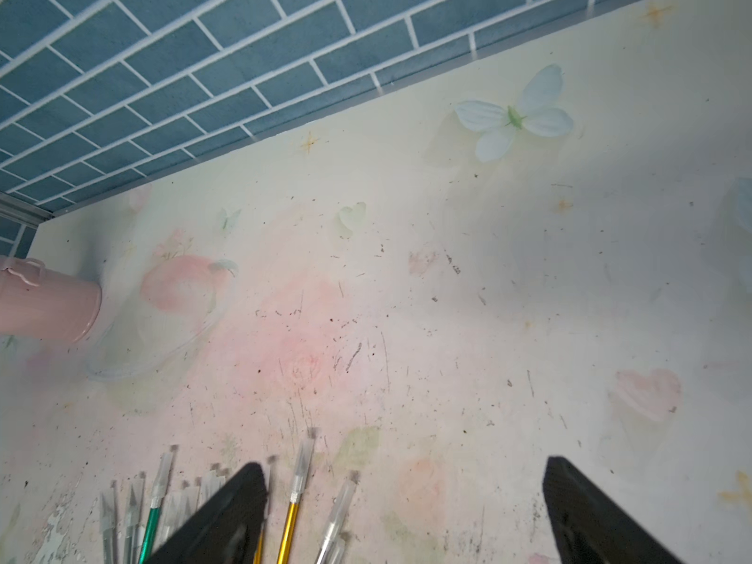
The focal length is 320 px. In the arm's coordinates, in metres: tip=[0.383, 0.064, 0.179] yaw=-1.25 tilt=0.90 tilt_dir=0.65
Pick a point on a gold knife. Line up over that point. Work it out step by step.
Gold knife: at (290, 522)
Going straight down, the gripper lands at: (480, 445)
Error right in the image ≈ -0.166 m
Error up in the image ≈ -0.062 m
Image right, in the arm's axes = (cos(yaw), sin(yaw)) = (cos(-1.25), sin(-1.25)) = (0.315, -0.949)
Image up, in the arm's axes = (-sin(yaw), cos(yaw)) = (0.949, 0.315)
Move = error right · image right + error up · image up = -0.166 · (0.315, -0.949) + (-0.062) · (0.949, 0.315) = (-0.111, 0.138) m
Goal = tip + move = (0.383, 0.064) + (-0.111, 0.138) = (0.272, 0.202) m
Distance to move = √((-0.111)² + 0.138²) = 0.177 m
Already lined up (within 0.02 m)? 0.177 ≥ 0.02, so no
